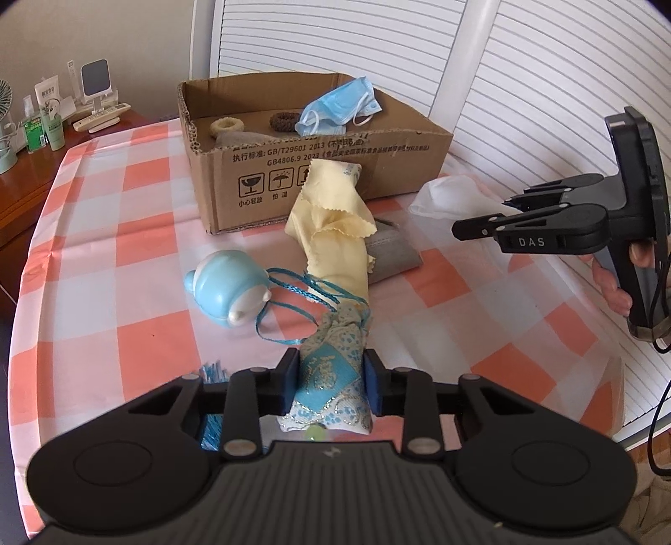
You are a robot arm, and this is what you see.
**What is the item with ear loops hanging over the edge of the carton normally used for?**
Covering the nose and mouth

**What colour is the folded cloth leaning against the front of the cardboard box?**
Pale yellow

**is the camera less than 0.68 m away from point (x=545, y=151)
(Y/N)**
Y

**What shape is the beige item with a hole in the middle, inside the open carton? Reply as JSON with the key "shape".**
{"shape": "ring"}

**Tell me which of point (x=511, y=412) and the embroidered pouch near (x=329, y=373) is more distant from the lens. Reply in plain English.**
Comparing point (x=511, y=412) with the embroidered pouch near (x=329, y=373), the object at greater depth is the embroidered pouch near (x=329, y=373).

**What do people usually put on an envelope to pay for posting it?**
A postage stamp

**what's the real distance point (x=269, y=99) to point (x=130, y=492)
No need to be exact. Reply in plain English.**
The straight-line distance between point (x=269, y=99) and point (x=130, y=492) is 0.48 m.

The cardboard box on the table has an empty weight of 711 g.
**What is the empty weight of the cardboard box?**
The empty weight of the cardboard box is 711 g.

